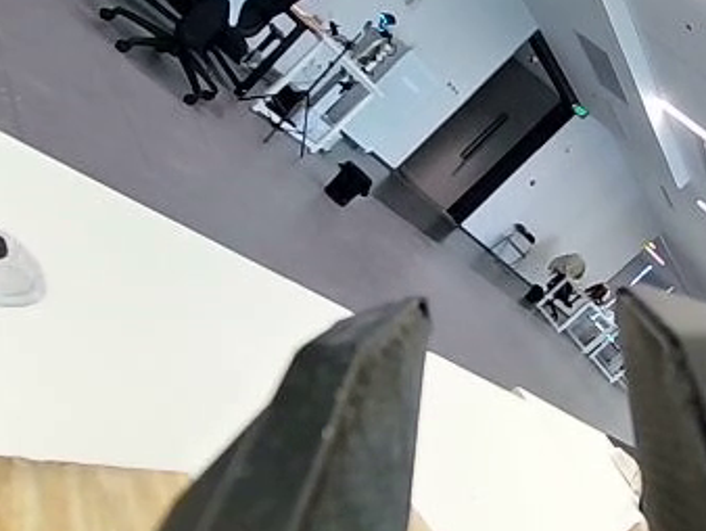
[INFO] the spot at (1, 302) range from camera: 32.5 cm
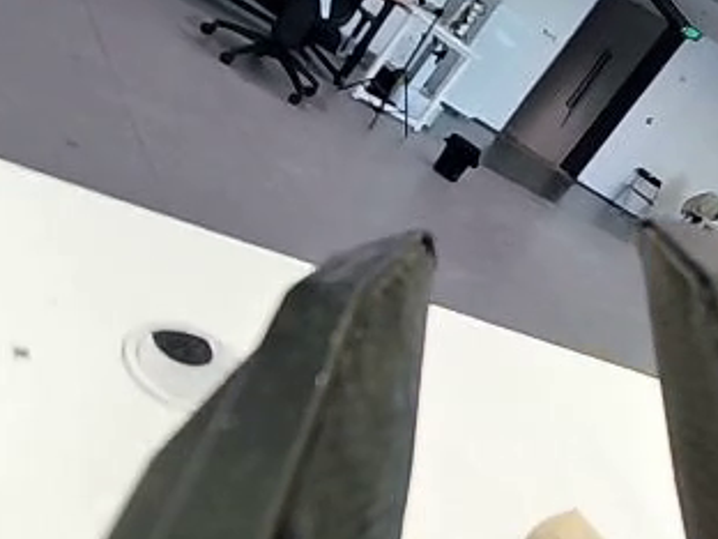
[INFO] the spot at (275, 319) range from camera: 7.5 cm
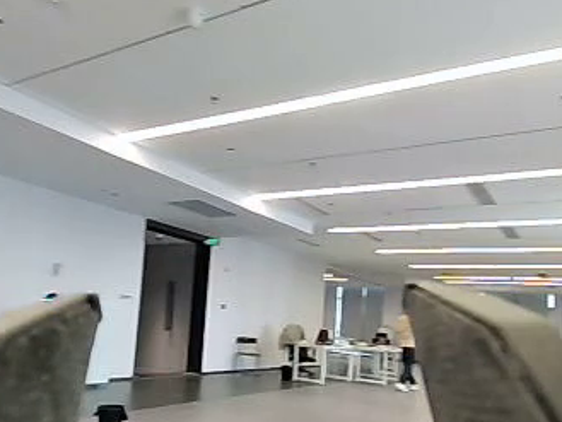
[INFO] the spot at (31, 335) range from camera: 6.7 cm
